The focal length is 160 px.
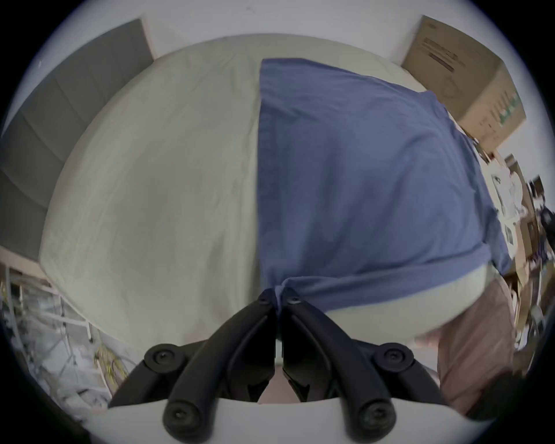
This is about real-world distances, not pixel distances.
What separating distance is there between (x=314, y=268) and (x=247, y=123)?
7.10 inches

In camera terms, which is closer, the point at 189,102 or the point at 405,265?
the point at 405,265

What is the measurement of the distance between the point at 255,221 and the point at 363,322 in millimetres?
136

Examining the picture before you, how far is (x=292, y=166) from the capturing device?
157mm

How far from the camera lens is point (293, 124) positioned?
0.588 feet

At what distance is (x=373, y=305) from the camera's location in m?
0.126

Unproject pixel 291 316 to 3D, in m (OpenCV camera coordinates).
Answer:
(0.007, 0.048, 0.076)

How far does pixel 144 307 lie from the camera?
110mm

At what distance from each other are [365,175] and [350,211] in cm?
4.9

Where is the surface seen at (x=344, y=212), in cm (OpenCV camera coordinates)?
(6.2, -1.0, 14.7)

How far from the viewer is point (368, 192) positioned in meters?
0.154

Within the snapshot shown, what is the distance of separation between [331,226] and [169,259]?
0.490 feet

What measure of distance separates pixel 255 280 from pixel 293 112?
0.679 feet

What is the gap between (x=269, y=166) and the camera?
0.514ft

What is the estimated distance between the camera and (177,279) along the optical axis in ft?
0.397

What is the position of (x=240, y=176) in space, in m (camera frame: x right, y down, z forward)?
(-0.036, -0.044, 0.152)

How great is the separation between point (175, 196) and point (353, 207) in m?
0.177

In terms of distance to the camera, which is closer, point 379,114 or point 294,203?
point 294,203

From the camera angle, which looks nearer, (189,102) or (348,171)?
(348,171)

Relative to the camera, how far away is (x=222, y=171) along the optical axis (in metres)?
0.154

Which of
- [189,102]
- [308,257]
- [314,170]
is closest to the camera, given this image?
[308,257]

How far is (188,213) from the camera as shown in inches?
5.45

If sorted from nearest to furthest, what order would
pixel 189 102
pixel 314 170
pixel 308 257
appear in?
pixel 308 257 → pixel 314 170 → pixel 189 102
